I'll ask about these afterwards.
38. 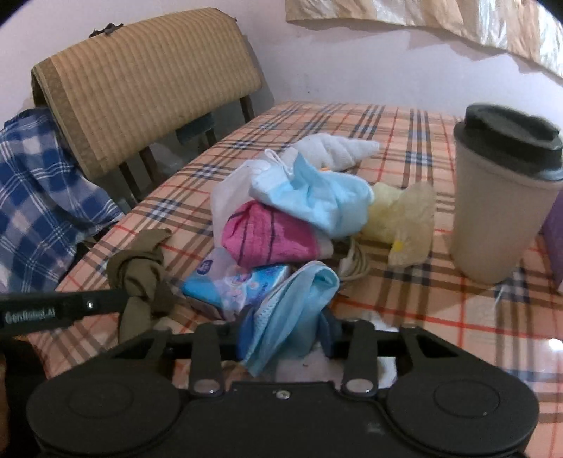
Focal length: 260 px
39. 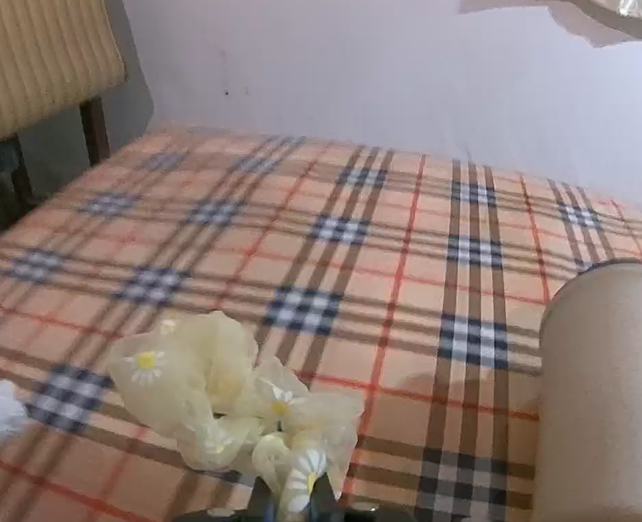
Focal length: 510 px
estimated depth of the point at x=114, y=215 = 39.2 centimetres.
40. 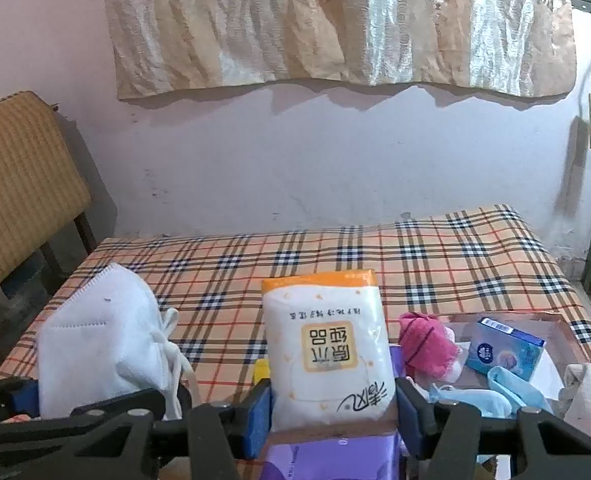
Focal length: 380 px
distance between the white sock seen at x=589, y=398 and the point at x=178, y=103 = 115.7 centimetres.
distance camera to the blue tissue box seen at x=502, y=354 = 31.3 centimetres.
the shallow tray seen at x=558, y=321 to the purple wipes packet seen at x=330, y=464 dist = 31.3 centimetres.
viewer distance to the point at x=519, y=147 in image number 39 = 90.8 centimetres.
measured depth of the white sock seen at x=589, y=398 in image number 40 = 22.9 centimetres.
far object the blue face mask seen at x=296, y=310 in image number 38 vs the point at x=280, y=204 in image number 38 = The point at x=280, y=204 in image number 38.
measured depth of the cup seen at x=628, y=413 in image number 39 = 14.6 centimetres.
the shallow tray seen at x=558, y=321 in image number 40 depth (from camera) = 34.8 centimetres.
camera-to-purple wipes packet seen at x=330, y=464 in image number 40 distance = 22.3 centimetres.
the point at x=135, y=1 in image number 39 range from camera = 95.3 centimetres.
